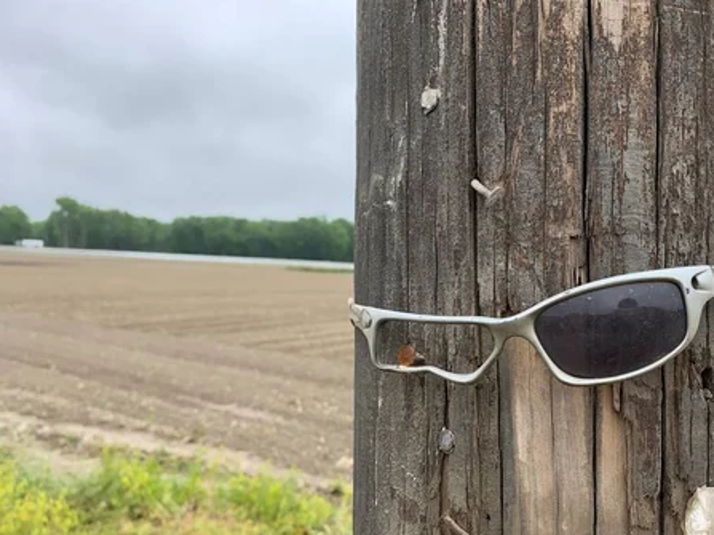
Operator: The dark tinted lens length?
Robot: close to 56mm
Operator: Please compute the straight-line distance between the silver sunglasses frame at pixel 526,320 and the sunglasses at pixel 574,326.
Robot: They're about 19mm apart.
